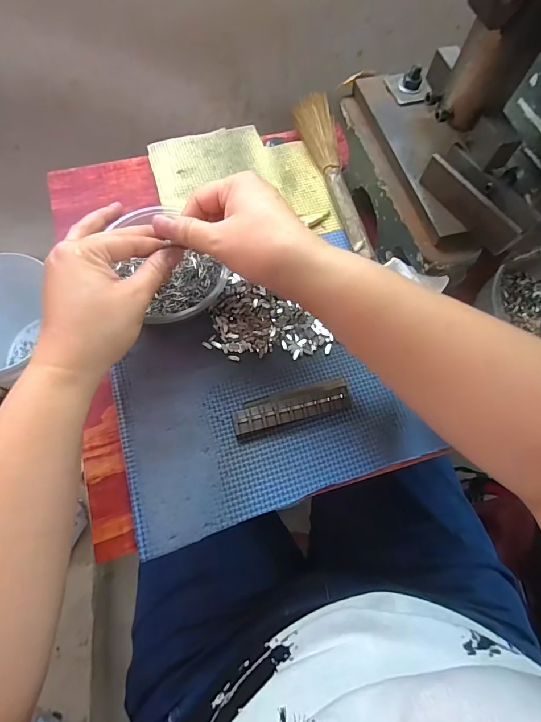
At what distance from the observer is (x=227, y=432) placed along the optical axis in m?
0.326

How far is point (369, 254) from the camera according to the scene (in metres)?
0.378

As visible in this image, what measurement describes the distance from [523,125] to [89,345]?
41.6cm

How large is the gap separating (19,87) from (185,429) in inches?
21.66

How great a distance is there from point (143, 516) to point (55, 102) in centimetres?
59.0

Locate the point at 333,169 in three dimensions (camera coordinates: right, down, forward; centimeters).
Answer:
(6.8, -20.7, 42.2)

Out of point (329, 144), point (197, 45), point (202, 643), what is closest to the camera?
point (202, 643)

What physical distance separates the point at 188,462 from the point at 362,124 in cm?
35.1

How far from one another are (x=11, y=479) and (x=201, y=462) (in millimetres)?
132

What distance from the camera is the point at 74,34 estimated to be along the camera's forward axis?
1.559ft

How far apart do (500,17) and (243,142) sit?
277 millimetres

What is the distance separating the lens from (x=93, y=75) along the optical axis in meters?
0.520

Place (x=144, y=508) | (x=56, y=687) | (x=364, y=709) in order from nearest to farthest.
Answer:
(x=364, y=709), (x=144, y=508), (x=56, y=687)

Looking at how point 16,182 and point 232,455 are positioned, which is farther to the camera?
point 16,182

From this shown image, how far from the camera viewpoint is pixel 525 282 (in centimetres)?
40.4

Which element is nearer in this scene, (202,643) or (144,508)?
(144,508)

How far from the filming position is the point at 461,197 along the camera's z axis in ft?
1.014

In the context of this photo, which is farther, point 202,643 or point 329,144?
point 329,144

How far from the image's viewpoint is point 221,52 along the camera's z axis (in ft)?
1.711

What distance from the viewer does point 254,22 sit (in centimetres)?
49.2

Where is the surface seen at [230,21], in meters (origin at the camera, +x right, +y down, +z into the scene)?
(-0.052, -0.433, 0.489)

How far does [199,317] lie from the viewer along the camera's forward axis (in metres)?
0.359

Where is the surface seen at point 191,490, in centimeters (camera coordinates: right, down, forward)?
(-6.1, 9.9, 30.8)
